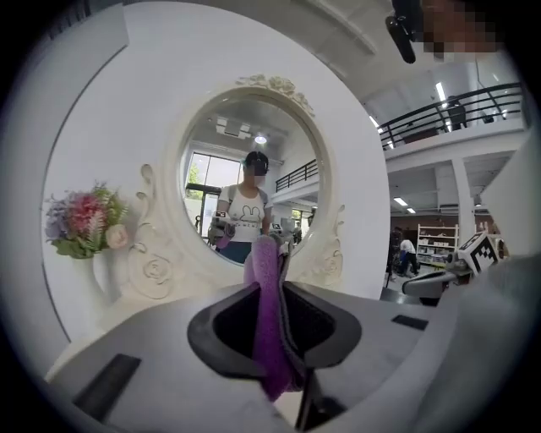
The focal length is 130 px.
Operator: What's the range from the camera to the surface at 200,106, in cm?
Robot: It's 24.5 cm away.
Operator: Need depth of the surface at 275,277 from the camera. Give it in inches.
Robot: Depth: 3.9 in.
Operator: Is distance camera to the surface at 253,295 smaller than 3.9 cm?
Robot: no
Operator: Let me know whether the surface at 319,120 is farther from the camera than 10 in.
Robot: yes
